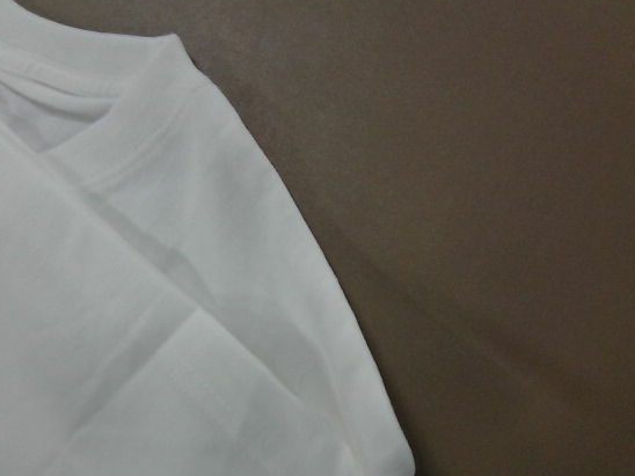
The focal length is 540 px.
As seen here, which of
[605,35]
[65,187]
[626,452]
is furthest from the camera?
[65,187]

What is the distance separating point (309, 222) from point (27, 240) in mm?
107

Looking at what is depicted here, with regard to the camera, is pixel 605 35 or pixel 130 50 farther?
pixel 130 50

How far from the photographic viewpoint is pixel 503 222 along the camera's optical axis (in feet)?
0.565

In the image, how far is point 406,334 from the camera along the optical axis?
0.557 feet

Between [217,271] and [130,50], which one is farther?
[130,50]

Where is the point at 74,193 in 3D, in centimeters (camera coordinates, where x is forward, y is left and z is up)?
(20.1, 9.0, 1.6)

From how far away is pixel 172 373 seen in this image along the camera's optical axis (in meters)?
0.178

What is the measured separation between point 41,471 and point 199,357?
0.066 m

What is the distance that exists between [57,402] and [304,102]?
135mm

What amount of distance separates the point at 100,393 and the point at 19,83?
127mm

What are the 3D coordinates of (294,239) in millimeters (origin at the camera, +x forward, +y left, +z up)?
(182, 8, 0)

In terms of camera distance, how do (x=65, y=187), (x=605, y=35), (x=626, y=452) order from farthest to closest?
(x=65, y=187)
(x=605, y=35)
(x=626, y=452)

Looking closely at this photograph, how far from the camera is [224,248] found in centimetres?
18.5

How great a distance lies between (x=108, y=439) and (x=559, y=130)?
181mm

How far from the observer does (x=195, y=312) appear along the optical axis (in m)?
0.182

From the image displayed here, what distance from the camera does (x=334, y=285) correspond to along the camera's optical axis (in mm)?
176

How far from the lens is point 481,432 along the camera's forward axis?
15.9 centimetres

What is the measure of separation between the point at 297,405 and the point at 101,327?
74 mm

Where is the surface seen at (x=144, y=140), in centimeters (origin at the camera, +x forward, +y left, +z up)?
(19.9, 6.4, 3.6)

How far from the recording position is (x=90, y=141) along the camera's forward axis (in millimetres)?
204

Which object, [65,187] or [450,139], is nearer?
[450,139]

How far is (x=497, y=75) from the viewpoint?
0.184 metres
